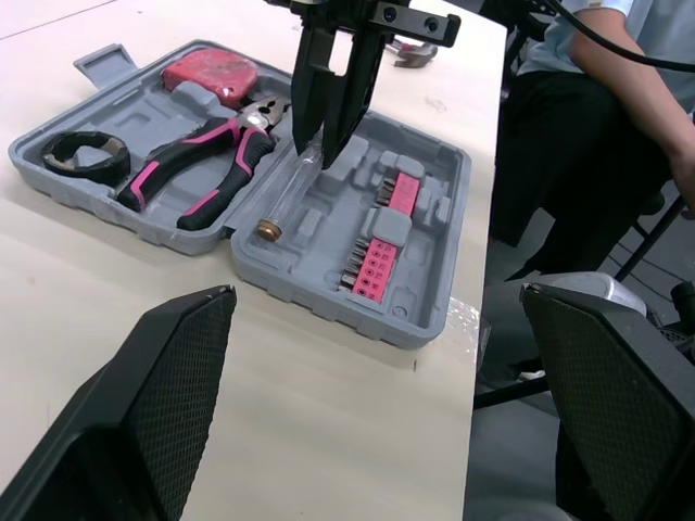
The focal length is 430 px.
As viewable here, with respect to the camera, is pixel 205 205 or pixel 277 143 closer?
pixel 205 205

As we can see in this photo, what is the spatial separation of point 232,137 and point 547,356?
257 mm

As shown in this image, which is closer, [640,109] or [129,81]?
[129,81]

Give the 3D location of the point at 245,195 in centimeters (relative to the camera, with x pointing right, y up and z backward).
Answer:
(-5.6, 3.9, -25.3)

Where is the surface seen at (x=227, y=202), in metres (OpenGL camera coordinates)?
(-0.066, 0.035, -0.250)

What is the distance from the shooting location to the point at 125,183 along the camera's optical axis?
25.1 cm

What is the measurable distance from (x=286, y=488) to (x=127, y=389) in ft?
0.453

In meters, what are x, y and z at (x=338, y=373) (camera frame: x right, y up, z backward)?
(-0.001, -0.056, -0.214)

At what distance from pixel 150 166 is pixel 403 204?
0.514ft

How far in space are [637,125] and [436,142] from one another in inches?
25.91

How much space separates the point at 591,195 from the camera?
2.852ft

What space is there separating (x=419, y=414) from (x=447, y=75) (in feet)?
1.454

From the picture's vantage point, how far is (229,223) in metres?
0.236

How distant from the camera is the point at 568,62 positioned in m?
0.833

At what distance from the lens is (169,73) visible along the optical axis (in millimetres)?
318

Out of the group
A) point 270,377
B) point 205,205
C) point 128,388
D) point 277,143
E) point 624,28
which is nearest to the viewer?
point 128,388

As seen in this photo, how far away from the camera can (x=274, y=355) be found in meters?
0.211

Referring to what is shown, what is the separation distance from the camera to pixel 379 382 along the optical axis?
0.216 metres

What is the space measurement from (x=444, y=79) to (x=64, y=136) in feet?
1.351

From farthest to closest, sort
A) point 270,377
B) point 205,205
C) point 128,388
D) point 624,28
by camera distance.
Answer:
point 624,28, point 205,205, point 270,377, point 128,388

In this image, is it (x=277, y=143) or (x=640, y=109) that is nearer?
(x=277, y=143)

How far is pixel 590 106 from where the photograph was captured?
31.26 inches

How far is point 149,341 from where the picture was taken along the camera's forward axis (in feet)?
0.225
